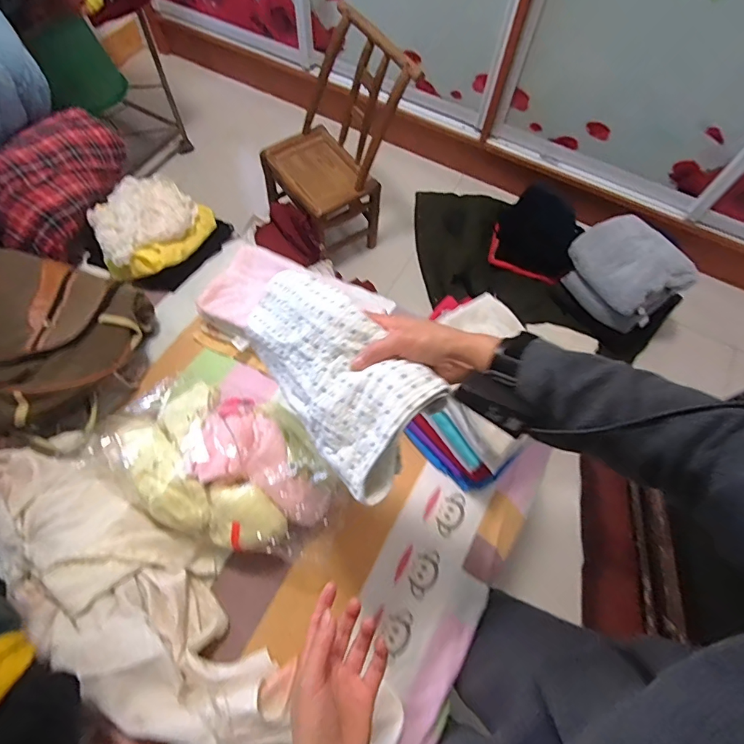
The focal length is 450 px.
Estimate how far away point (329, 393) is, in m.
0.484
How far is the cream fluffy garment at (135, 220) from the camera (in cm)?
112.4
